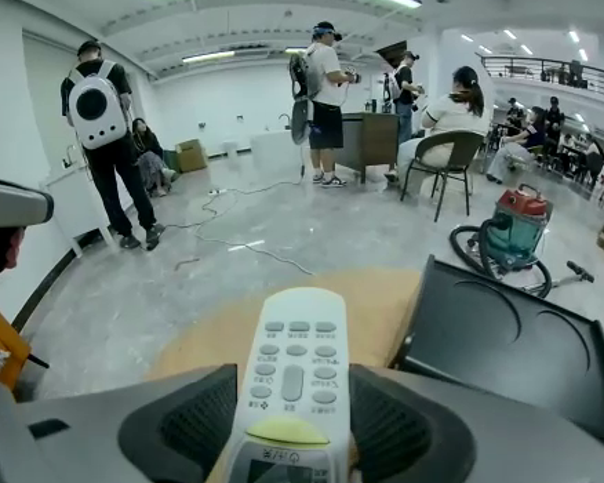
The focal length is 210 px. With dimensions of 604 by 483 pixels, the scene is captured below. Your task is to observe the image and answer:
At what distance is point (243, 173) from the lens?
10.604 ft

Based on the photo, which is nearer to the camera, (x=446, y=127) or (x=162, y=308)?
(x=162, y=308)

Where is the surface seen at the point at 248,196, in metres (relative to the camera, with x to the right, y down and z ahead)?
(-0.564, -0.487, 2.186)

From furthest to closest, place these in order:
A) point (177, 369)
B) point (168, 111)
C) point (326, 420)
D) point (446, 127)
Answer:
1. point (168, 111)
2. point (446, 127)
3. point (177, 369)
4. point (326, 420)

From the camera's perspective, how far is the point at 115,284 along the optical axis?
1039 millimetres

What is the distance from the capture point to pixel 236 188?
250.2cm

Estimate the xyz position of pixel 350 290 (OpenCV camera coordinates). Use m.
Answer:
(0.072, 0.071, 0.297)

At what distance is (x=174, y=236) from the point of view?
5.016ft

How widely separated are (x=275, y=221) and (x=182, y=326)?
1010 mm

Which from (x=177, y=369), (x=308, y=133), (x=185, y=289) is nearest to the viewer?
(x=177, y=369)

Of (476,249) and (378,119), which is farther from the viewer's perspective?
(378,119)

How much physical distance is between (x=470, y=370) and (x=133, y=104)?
19.335ft

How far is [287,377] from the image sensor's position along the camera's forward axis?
83 millimetres

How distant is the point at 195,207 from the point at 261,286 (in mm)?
1559

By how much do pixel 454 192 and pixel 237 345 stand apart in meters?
2.62

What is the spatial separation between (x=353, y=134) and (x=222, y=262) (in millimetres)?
1946

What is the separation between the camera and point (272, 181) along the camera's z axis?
2.62 meters

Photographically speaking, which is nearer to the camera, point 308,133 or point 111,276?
point 111,276

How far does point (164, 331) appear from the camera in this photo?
2.475 feet

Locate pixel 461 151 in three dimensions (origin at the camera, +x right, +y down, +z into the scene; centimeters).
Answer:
(111.5, -65.4, 123.7)

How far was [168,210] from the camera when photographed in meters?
2.13

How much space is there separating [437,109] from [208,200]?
2.27m

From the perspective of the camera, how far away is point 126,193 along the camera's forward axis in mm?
1989
